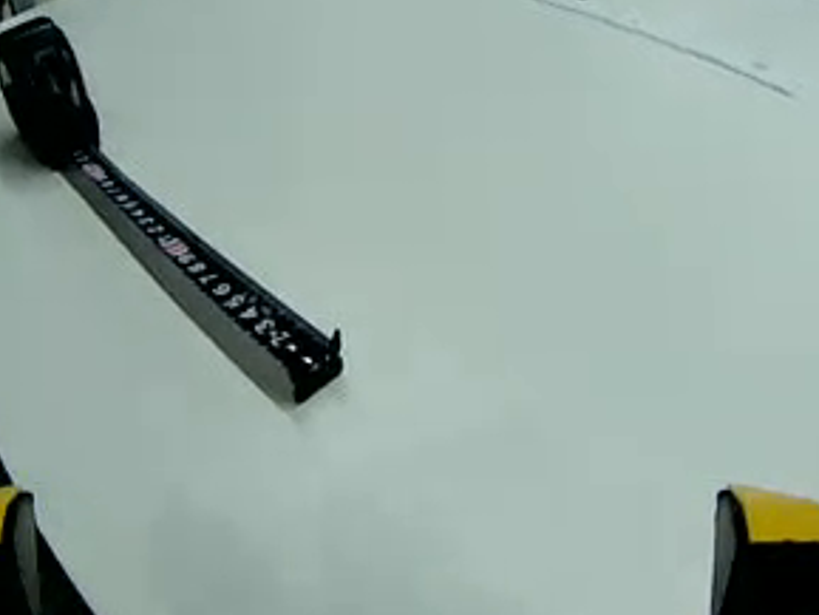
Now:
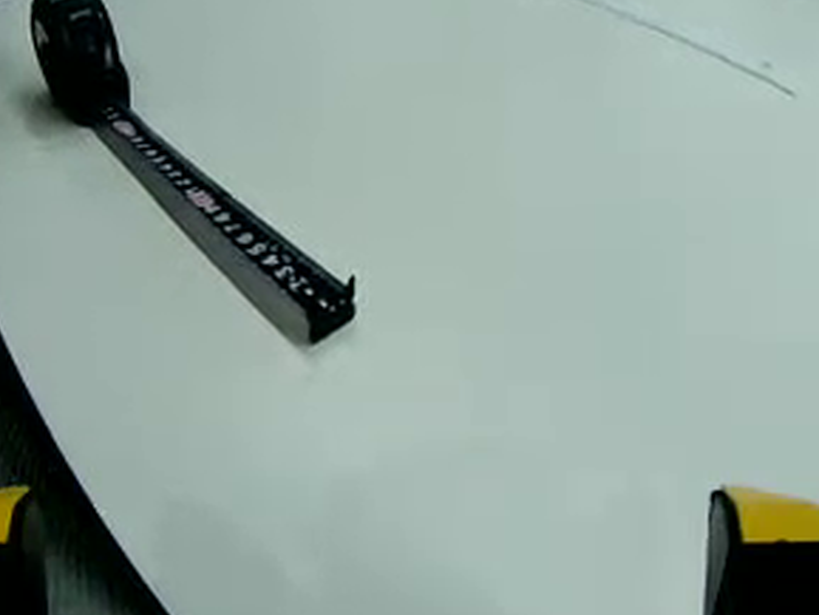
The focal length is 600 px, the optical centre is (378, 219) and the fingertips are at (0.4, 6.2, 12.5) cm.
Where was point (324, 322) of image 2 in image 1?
[309, 380]
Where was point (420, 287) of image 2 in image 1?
[411, 331]
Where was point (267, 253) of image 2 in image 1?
[246, 305]
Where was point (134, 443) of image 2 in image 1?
[113, 515]
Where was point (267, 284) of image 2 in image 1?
[247, 340]
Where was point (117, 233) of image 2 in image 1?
[89, 286]
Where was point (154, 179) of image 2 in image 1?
[125, 227]
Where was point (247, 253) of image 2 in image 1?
[225, 306]
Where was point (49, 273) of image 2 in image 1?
[19, 331]
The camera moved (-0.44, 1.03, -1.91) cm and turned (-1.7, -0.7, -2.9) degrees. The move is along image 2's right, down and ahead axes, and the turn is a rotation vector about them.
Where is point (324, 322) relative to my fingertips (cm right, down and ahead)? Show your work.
Same point in image 1: (309, 380)
Lens distortion: too large to triangulate
Depth ~ 23.8 cm
Right of the camera = (x - centre x) * depth / focal length = (324 - 378) * 23.8 / 600 = -2.1 cm
Down from the camera = (y - centre y) * depth / focal length = (322 - 219) * 23.8 / 600 = 4.1 cm
Offset = (right, down, depth) - fingertips = (-2.1, 4.1, 23.8) - (0.4, 6.2, 12.5) = (-2.5, -2.1, 11.3) cm
Would the fingertips close on that exact spot? no
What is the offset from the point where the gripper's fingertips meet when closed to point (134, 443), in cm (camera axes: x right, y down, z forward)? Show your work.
Same point in image 1: (113, 515)
Lens distortion: too large to triangulate
Depth ~ 19.9 cm
Right of the camera ~ -9.1 cm
Down from the camera ~ 8.3 cm
Offset = (right, down, depth) - fingertips = (-9.1, 8.3, 19.9) - (0.4, 6.2, 12.5) = (-9.5, 2.1, 7.4) cm
Would the fingertips close on that exact spot? no
